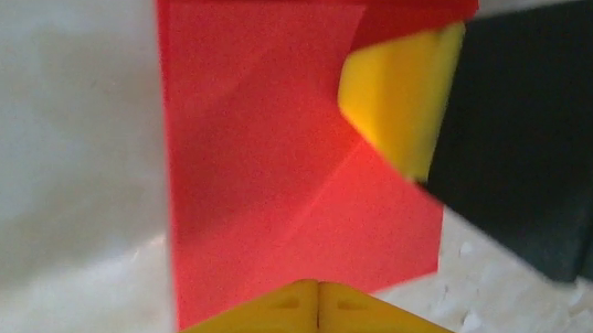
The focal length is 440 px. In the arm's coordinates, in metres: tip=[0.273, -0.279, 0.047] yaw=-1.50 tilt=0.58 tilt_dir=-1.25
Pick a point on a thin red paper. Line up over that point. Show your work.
Thin red paper: pixel (300, 154)
Spot straight below the gripper: (254, 237)
Error right in the picture ≈ 0.015 m
Error up in the picture ≈ 0.022 m
Picture right, in the arm's axes = (cos(yaw), sin(yaw)) = (cos(-1.50), sin(-1.50)) = (0.071, -0.997)
Picture up, in the arm's axes = (-sin(yaw), cos(yaw)) = (0.997, 0.071)
Move = error right × picture right + error up × picture up = 0.015 × (0.071, -0.997) + 0.022 × (0.997, 0.071) = (0.023, -0.013) m
Goal = tip + move = (0.273, -0.279) + (0.023, -0.013) = (0.296, -0.292) m
Distance to move = √(0.023² + (-0.013)²) = 0.026 m
Lined up already (within 0.02 m)? 0.026 ≥ 0.02, so no
